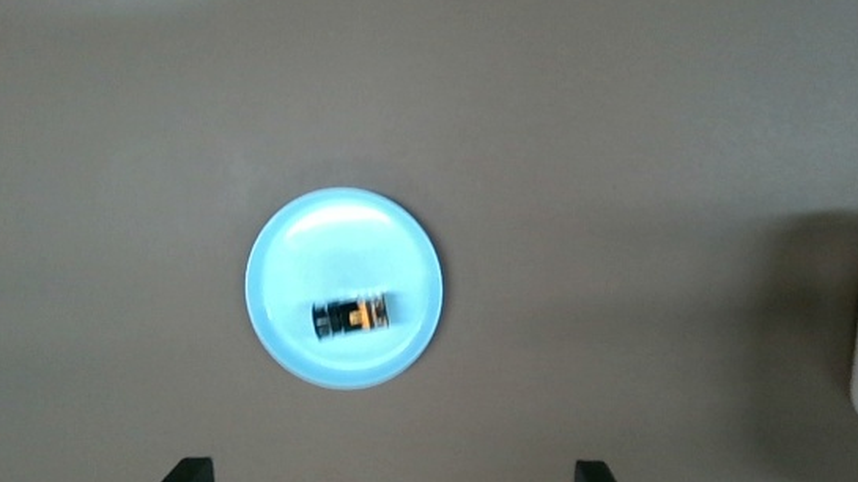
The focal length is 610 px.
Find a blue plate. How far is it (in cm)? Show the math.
Position in the image: (339, 244)
Endpoints: (343, 189), (343, 388)
Size in pixels = 388 − 189 = 199 px
Physical size ≈ 18.6 cm
Depth = focal length × physical size ÷ size in pixels = 610 × 18.6 ÷ 199 = 57.0 cm
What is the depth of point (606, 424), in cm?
57.6
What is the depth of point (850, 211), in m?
0.54
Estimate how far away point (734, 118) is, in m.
0.54
